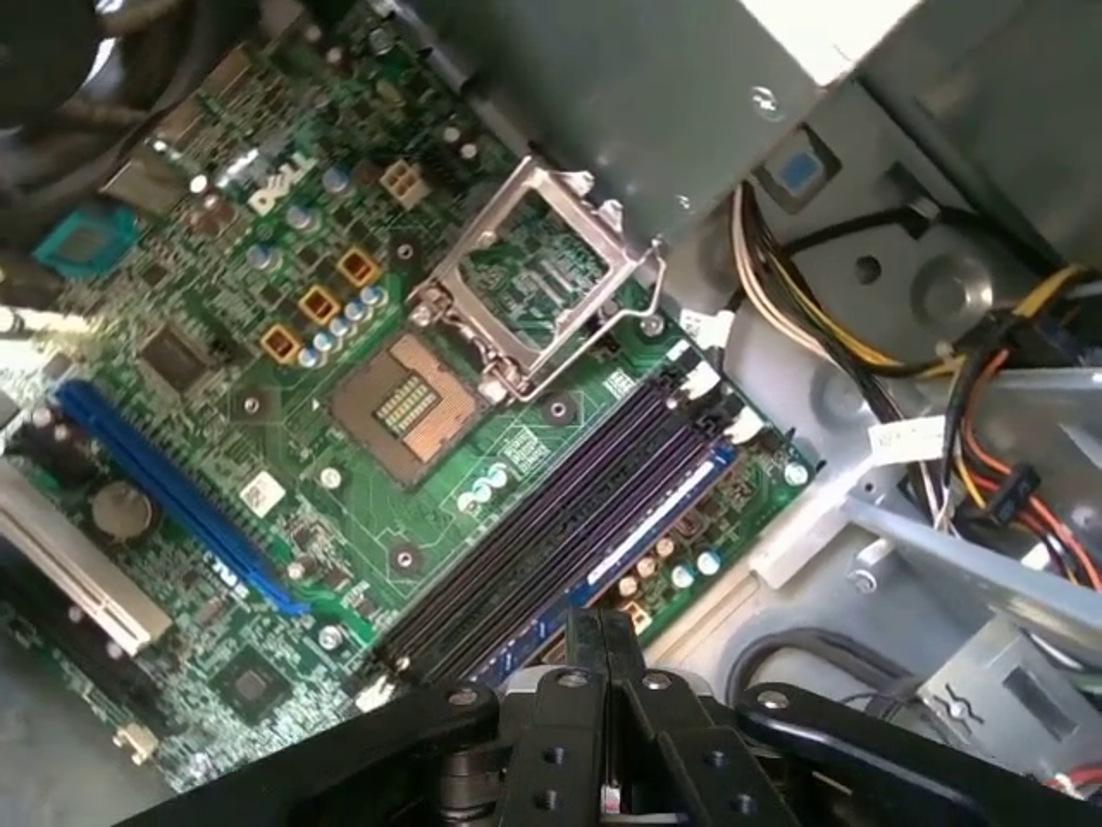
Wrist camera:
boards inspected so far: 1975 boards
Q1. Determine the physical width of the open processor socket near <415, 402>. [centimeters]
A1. 4.0

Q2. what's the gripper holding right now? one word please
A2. nothing

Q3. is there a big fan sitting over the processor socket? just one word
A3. no

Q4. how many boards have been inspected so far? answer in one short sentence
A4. 1975 boards have been inspected so far.

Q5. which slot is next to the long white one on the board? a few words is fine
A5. the long blue slot

